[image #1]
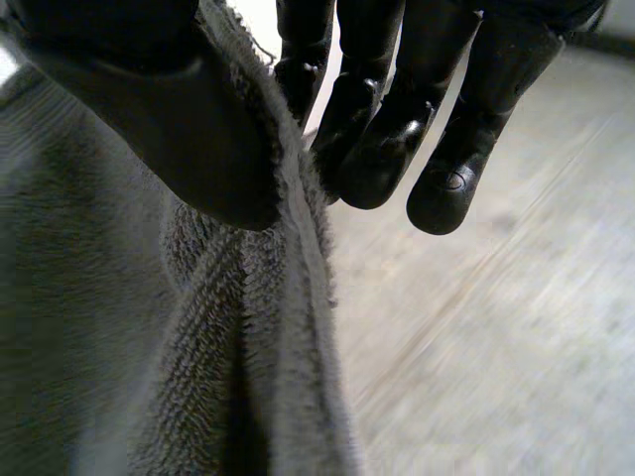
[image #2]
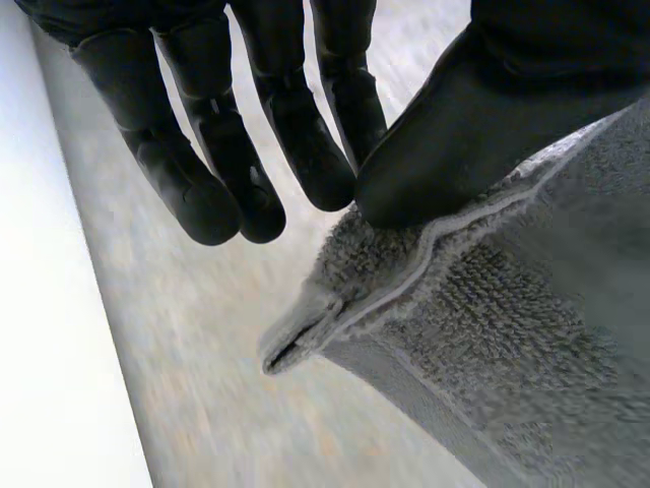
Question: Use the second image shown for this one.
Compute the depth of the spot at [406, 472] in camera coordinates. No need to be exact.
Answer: 57 cm

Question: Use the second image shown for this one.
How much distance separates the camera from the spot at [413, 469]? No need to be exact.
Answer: 56 cm

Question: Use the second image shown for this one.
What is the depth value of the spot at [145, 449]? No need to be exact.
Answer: 62 cm

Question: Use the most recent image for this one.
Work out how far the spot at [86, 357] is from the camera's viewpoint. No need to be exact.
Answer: 60 cm

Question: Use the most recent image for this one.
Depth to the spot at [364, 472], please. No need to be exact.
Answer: 58 cm

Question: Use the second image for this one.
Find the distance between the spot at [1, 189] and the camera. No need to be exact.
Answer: 61 cm

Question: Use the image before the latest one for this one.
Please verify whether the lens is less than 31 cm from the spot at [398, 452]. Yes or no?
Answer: no

